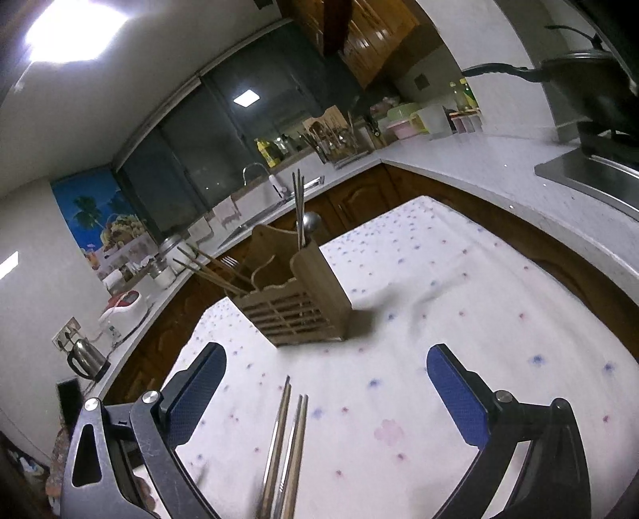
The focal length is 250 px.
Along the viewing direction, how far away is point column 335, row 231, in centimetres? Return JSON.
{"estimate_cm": 140}
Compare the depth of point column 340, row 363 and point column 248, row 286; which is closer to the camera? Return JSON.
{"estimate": "point column 340, row 363"}
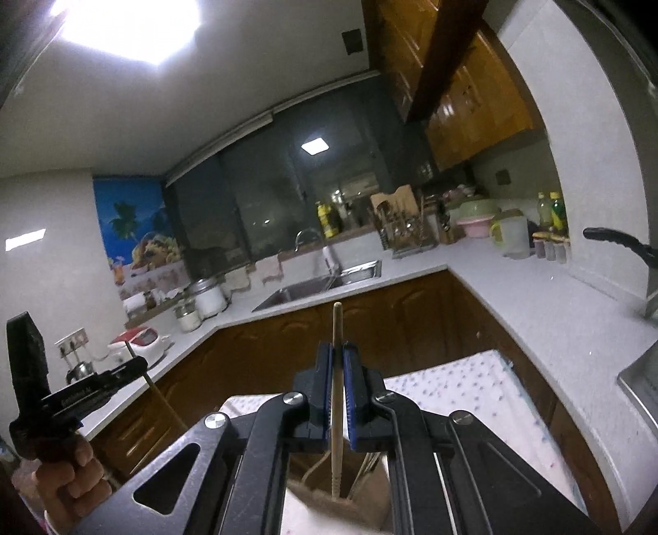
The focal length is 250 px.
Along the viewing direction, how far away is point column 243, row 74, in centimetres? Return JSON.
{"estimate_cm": 115}
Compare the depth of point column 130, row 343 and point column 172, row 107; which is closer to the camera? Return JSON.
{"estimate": "point column 130, row 343"}
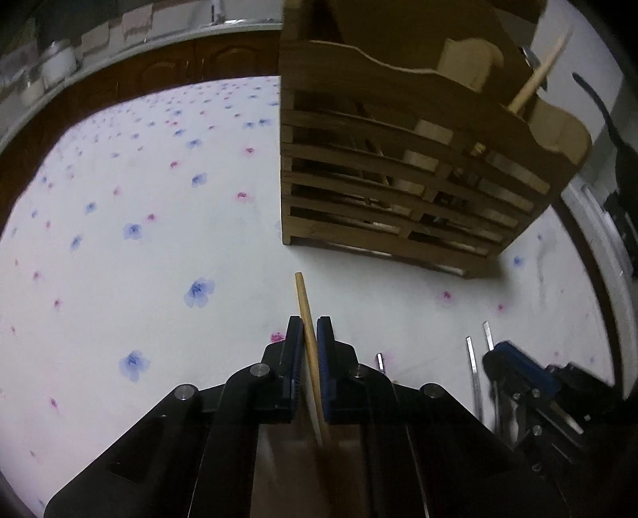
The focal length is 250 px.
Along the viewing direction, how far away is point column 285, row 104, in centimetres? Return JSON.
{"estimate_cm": 8}
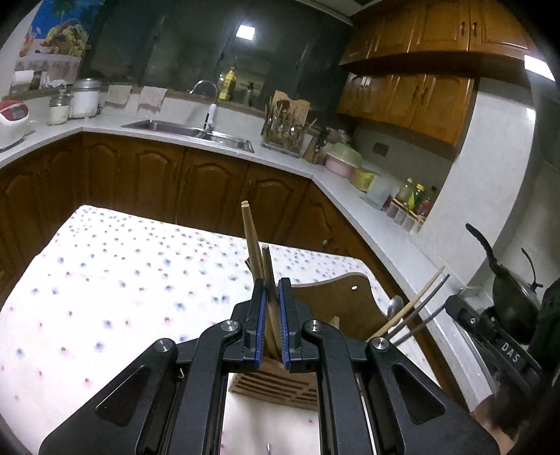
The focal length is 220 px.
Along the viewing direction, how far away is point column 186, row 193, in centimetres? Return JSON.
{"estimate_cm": 113}
